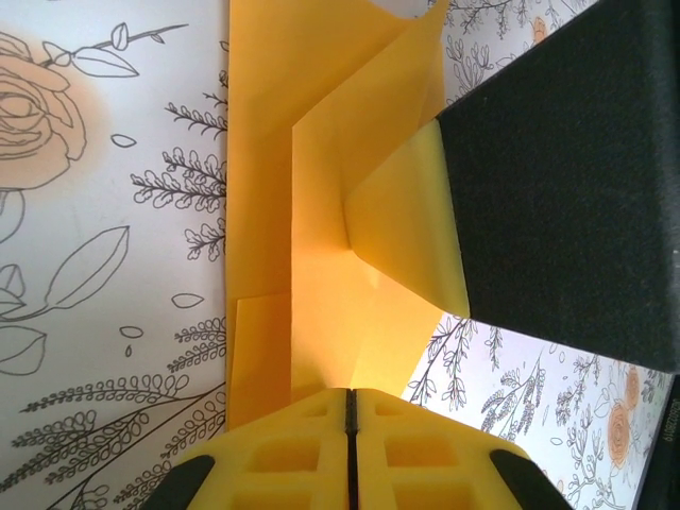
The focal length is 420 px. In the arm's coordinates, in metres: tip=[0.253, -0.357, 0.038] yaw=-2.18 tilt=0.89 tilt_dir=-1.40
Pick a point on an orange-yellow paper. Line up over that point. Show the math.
Orange-yellow paper: pixel (336, 80)
Going straight down, the gripper lands at: (311, 396)
Error right in the picture ≈ 0.012 m
Error up in the picture ≈ 0.093 m
Picture right, in the arm's axes = (cos(yaw), sin(yaw)) = (cos(-2.18), sin(-2.18)) = (-0.572, -0.820)
Picture up, in the arm's axes = (-sin(yaw), cos(yaw)) = (0.820, -0.572)
Move = error right × picture right + error up × picture up = 0.012 × (-0.572, -0.820) + 0.093 × (0.820, -0.572) = (0.069, -0.063) m
New position = tip + move = (0.253, -0.357) + (0.069, -0.063) = (0.322, -0.420) m
Distance to move = √(0.069² + (-0.063)²) = 0.093 m
Lined up before the move (within 0.02 m)? 0.093 ≥ 0.02, so no
